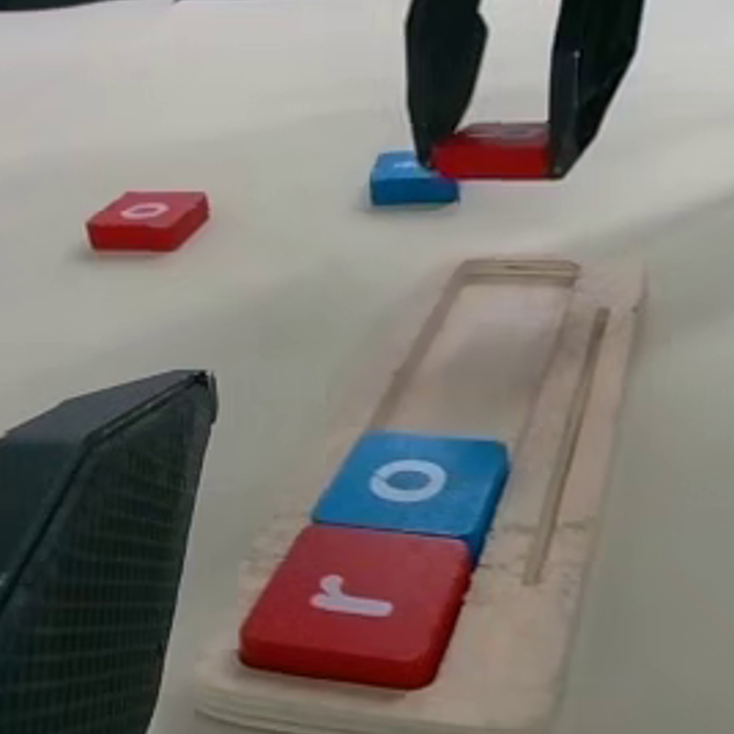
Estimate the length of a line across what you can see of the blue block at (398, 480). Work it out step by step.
Actual size ≈ 3.1 cm
Endpoints: (342, 468), (498, 502)
Size in the image = sqrt((498 - 342)^2 + (502 - 468)^2) = 160 px
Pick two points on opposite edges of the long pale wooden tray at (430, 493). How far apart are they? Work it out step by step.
Actual size ≈ 5.7 cm
Endpoints: (309, 471), (597, 525)
Size in the image = sqrt((597 - 309)^2 + (525 - 471)^2) = 293 px
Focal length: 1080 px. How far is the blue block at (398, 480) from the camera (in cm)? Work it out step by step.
Depth = focal length * actual size / size in the image = 1080 * 3.1 / 160 = 20.9 cm
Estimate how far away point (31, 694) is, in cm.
6.4
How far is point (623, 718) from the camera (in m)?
0.158
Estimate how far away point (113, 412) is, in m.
0.084
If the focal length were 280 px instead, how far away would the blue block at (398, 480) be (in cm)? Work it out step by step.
Depth = focal length * actual size / size in the image = 280 * 3.1 / 160 = 5.4 cm
